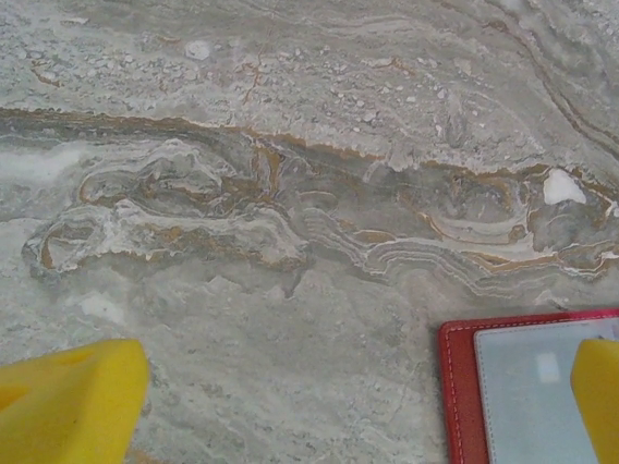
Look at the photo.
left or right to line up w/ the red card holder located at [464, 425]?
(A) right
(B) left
(A)
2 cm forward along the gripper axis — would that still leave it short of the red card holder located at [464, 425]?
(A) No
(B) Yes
(B)
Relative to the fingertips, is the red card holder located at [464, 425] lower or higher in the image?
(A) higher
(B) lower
(B)
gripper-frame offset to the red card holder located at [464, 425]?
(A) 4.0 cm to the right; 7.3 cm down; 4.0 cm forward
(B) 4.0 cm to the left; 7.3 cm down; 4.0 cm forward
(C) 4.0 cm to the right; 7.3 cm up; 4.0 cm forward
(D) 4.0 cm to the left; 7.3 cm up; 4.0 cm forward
(A)
